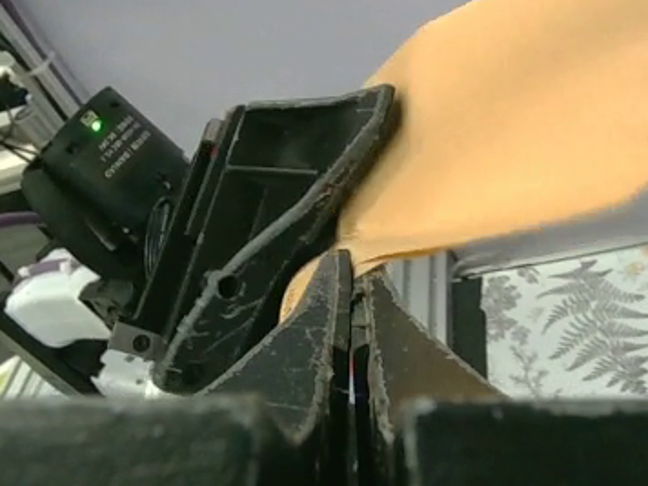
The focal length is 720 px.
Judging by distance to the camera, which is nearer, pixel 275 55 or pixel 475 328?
pixel 275 55

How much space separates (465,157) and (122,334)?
143mm

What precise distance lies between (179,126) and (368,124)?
0.569 meters

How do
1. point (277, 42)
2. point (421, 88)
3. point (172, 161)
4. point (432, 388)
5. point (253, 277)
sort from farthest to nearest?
point (277, 42) > point (172, 161) > point (253, 277) > point (421, 88) > point (432, 388)

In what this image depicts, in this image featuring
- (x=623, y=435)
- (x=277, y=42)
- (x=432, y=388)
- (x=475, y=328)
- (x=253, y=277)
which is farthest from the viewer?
(x=475, y=328)

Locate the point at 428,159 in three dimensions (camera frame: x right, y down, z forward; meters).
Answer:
(0.027, -0.021, 0.179)

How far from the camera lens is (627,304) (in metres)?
0.652

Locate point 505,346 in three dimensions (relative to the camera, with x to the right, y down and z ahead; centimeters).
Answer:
(17.2, 9.7, 67.7)

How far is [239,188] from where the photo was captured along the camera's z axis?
242mm

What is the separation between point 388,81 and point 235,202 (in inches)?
2.79

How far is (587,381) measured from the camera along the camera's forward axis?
2.034 ft

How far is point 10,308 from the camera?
0.548 m

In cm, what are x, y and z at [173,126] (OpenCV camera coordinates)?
(-15.3, -12.0, 73.2)

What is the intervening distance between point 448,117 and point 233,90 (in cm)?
53.8

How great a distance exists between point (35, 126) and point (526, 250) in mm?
522

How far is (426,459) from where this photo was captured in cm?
3.5

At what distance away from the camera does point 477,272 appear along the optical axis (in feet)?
2.515

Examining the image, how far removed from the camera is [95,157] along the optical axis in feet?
0.990

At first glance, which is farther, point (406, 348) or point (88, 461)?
point (406, 348)

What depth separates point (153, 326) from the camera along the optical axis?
0.838 feet

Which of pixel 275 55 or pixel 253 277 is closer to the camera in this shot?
pixel 253 277

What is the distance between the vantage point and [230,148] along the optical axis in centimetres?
24.5

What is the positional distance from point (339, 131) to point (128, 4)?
19.58 inches
